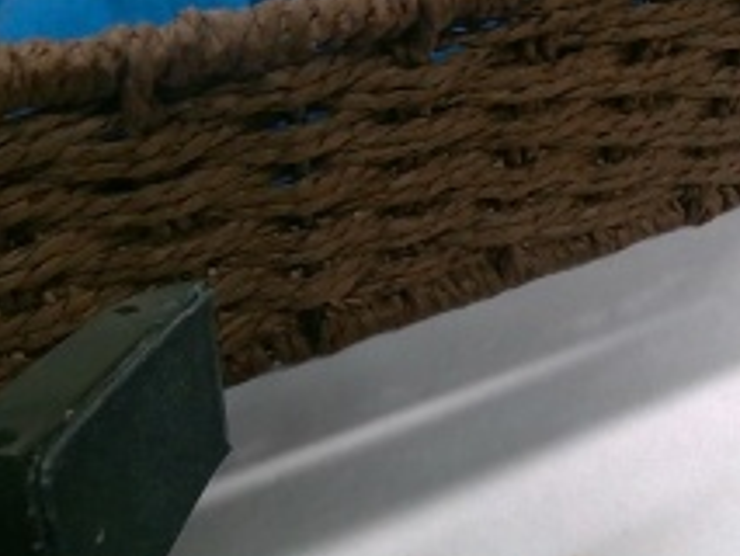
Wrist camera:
the point at x=126, y=439/the point at x=547, y=397 farther from lens	point at x=547, y=397
sensor-to-point at x=64, y=224 distance (centimeters)	11.7
the point at x=231, y=144 depth (from camera) (centimeters)	11.9
real distance the point at x=64, y=224 to the point at x=547, y=397 (centimeters)	9.3
the point at x=140, y=57 distance from viewpoint (centimeters)	10.4
the point at x=241, y=71 depth from viewpoint (centimeters)	11.0
the point at x=449, y=244 depth (centimeters)	15.2
